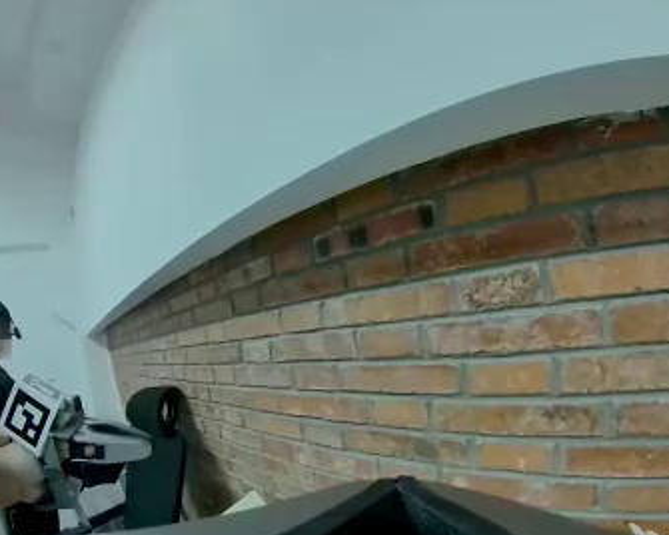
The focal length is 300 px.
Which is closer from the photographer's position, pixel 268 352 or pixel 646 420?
pixel 646 420

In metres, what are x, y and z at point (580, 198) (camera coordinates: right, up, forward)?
(0.275, 0.094, 0.284)

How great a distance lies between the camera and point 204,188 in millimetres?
527

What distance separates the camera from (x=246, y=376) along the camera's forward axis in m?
0.722

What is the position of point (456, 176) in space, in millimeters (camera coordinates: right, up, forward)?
(158, 128, 389)

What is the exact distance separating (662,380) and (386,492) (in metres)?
0.369

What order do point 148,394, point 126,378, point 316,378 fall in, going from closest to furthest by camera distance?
point 316,378 < point 148,394 < point 126,378

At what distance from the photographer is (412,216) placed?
432 millimetres

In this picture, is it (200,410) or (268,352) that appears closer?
(268,352)

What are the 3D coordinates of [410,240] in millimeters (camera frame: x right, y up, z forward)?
(108, 41, 432)

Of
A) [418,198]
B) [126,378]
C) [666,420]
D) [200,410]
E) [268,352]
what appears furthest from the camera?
[126,378]

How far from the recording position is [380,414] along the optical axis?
0.458 meters

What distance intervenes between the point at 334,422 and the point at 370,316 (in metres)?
0.228

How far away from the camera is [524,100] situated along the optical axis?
235mm

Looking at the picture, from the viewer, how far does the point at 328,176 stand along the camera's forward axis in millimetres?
390

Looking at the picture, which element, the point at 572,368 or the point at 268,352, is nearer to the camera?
the point at 572,368

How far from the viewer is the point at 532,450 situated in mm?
293

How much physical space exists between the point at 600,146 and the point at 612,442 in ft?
1.188

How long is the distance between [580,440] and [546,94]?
39.1 cm

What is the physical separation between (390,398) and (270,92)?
1.591ft

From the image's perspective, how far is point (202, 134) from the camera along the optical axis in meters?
0.537

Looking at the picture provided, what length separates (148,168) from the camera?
0.724m

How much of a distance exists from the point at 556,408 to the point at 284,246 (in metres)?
0.540
